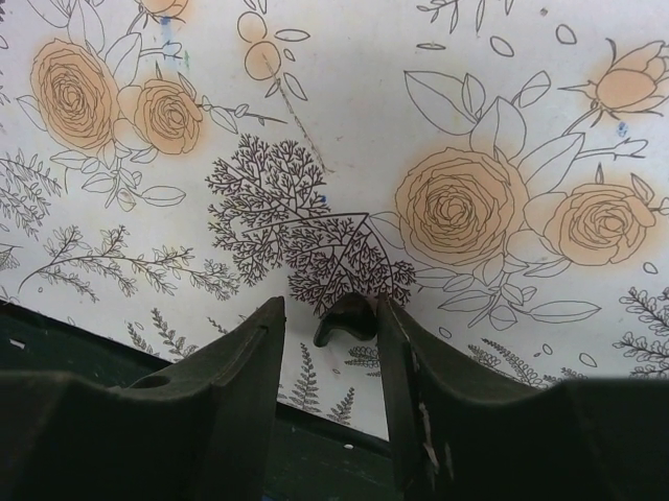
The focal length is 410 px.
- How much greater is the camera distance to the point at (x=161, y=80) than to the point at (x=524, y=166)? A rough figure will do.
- The point at (x=161, y=80) is 2 cm farther back.
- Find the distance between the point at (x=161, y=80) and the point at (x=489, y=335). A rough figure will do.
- It's about 15 cm.
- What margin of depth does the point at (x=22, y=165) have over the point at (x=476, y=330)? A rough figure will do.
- Something like 3 cm.
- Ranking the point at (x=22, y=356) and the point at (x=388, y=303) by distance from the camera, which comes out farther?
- The point at (x=22, y=356) is further.
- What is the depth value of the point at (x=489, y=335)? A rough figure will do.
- Somewhere near 14 cm.
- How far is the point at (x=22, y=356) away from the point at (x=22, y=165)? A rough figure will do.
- About 12 cm apart.
